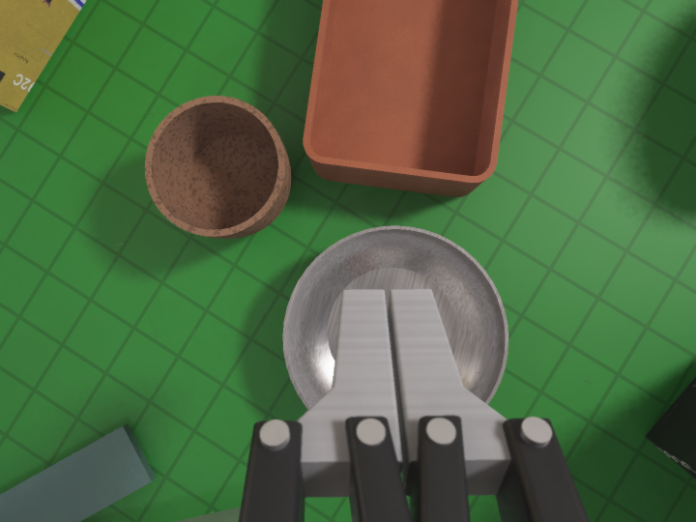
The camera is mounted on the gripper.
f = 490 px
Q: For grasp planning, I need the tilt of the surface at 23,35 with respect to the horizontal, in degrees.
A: about 90 deg
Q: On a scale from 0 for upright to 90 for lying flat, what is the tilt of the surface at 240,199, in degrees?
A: about 90 deg
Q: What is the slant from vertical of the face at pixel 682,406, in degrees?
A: about 0 deg
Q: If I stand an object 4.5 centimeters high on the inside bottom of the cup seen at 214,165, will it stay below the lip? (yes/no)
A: no
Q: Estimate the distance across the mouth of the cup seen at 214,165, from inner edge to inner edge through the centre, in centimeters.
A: about 4.4 centimeters
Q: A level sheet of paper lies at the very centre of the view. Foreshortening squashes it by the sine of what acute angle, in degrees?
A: about 87 deg
